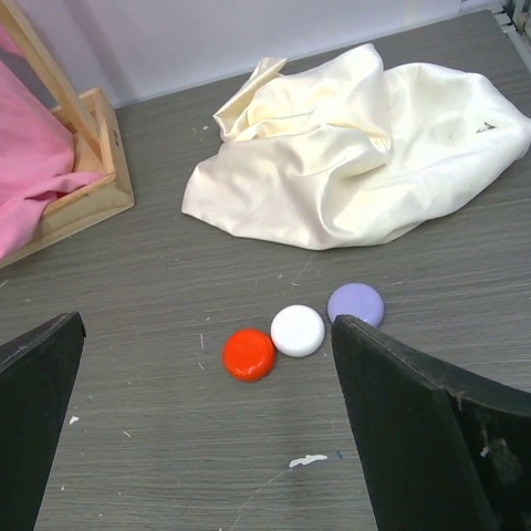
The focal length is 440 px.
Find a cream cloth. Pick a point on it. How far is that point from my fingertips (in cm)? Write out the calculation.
Where the fingertips would meet: at (205, 322), depth ~ 14.9 cm
Cream cloth: at (363, 156), depth ~ 42.8 cm
Ahead = object depth - fingertip depth = 42.8 - 14.9 = 27.9 cm
Right of the fingertips ~ 15.2 cm
Down from the fingertips ~ -13.0 cm
Total distance = sqrt(ahead**2 + right**2 + down**2) = sqrt(27.9**2 + 15.2**2 + (-13.0)**2) = 34.3 cm
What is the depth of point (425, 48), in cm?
57.0
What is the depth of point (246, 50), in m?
0.662
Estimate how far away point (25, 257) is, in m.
0.594
